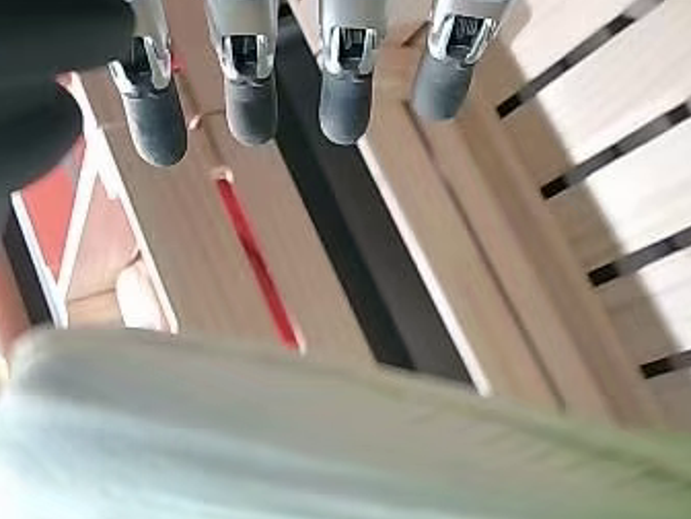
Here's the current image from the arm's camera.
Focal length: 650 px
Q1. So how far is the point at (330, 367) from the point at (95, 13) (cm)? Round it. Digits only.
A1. 7

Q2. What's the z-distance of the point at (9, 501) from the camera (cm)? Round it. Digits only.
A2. 9

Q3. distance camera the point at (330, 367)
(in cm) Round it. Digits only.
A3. 11

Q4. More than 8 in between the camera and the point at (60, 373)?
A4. No.

